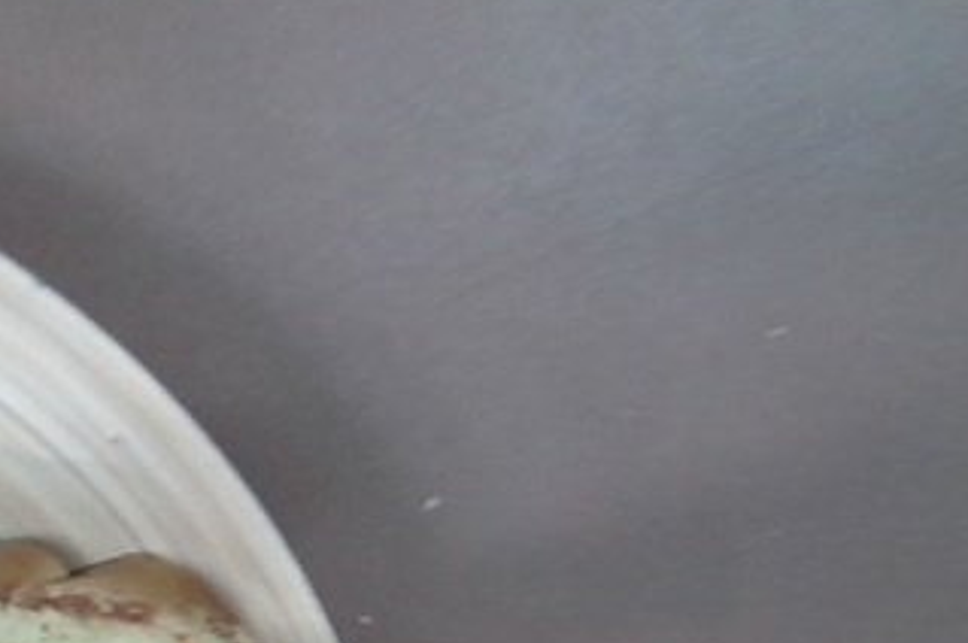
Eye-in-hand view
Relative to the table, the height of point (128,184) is 0.0 inches.
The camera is 9.7 inches above the table.
